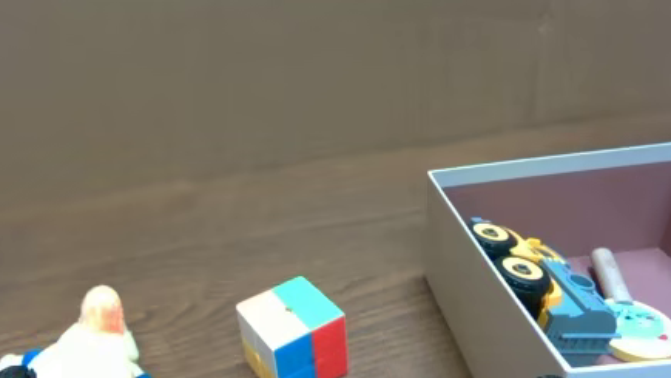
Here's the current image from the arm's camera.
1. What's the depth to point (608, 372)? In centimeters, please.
19.6 cm
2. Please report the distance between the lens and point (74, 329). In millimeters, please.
283 mm
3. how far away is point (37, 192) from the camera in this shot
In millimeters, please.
560 mm
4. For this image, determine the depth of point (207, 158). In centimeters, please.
59.0 cm
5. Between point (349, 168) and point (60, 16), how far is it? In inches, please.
13.6 in
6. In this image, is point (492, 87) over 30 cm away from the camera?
yes
